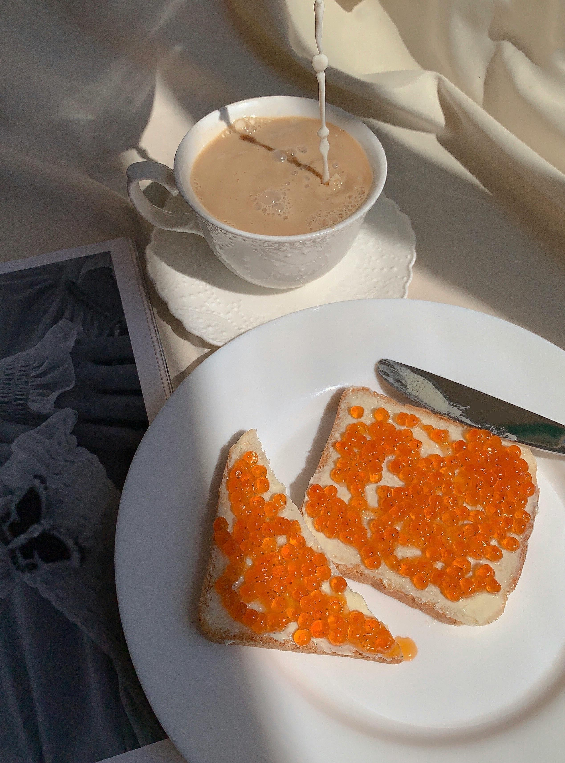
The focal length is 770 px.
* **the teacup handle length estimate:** 1.9in
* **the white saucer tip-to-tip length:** 5.2in
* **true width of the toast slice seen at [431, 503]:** 4.1in
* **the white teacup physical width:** 3.5in
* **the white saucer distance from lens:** 15.4in
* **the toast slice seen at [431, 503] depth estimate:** 13.2in
